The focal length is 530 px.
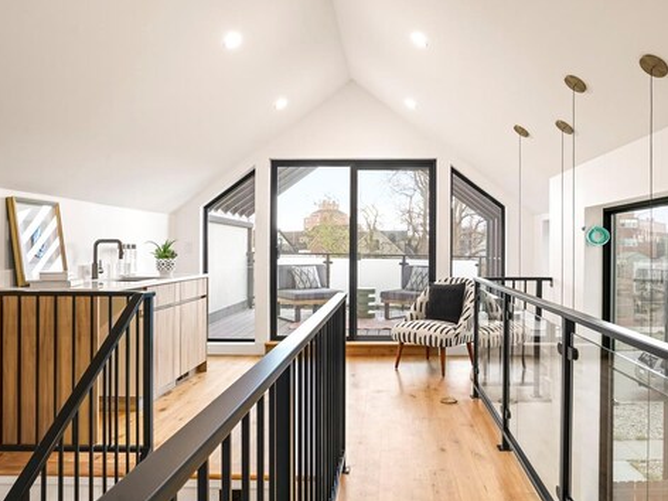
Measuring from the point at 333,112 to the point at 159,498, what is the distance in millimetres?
5588

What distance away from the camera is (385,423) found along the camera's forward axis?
3565 millimetres

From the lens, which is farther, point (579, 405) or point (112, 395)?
point (112, 395)

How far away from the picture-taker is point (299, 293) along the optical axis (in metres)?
6.02

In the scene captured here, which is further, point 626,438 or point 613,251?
point 613,251

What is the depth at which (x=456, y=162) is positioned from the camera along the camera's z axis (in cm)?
578

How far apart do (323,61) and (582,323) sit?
3.76m

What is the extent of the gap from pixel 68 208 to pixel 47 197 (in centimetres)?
25

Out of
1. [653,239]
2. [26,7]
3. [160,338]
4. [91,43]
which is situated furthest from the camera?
[160,338]

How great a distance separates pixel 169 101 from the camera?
3768 mm

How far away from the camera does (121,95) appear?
3.35 metres

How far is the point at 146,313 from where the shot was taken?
284cm

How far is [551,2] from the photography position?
7.87ft

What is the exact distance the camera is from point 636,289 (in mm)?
3568

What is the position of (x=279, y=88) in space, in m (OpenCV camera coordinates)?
(-0.48, -1.44, 4.72)

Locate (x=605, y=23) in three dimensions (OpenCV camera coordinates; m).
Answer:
(1.22, -1.02, 2.29)

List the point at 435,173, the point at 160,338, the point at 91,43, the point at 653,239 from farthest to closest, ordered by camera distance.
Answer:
the point at 435,173
the point at 160,338
the point at 653,239
the point at 91,43

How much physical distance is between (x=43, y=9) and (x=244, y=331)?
13.7 feet

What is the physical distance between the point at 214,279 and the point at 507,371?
12.8ft

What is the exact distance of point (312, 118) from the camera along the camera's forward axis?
588 cm

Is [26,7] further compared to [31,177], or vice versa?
[31,177]

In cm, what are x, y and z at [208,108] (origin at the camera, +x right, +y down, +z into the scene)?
(-98, -112, 425)

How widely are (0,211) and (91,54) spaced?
126 centimetres
